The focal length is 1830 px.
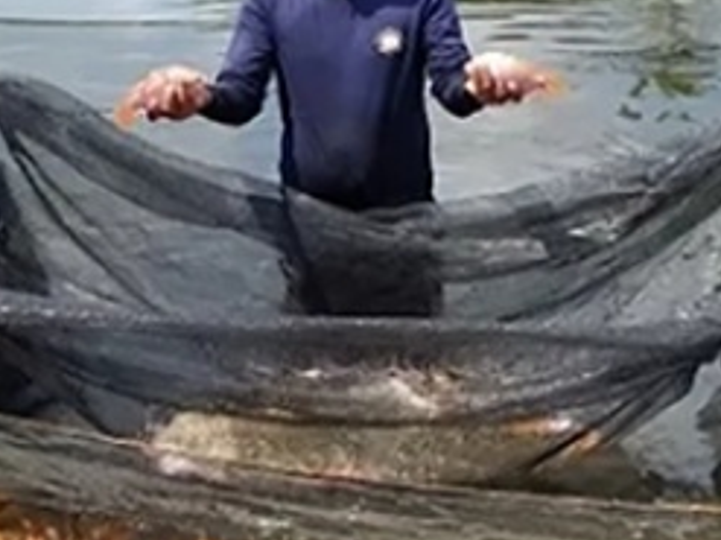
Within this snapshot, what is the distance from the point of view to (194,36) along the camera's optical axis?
41.2ft

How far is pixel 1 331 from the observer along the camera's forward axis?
18.4ft

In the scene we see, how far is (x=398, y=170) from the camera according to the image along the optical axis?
6.13 metres

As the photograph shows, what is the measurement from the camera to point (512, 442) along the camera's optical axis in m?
5.60

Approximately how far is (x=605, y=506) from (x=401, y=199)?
59.3 inches

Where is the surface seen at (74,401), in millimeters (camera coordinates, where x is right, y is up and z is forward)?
(-909, -418, 5831)

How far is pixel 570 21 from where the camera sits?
13.4 metres

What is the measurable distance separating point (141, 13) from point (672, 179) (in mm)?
8682

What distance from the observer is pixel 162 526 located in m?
5.56

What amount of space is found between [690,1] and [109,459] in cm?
931

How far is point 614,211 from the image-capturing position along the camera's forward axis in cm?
596

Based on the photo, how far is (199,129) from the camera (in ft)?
34.8

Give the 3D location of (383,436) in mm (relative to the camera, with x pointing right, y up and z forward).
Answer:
(73, -517, 5668)

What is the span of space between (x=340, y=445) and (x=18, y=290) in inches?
47.2

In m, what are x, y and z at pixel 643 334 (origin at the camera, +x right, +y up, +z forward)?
(0.82, -0.18, 5.26)

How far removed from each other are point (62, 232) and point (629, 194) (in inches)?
74.4

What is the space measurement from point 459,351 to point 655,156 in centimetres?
107

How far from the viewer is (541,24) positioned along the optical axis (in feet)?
43.9
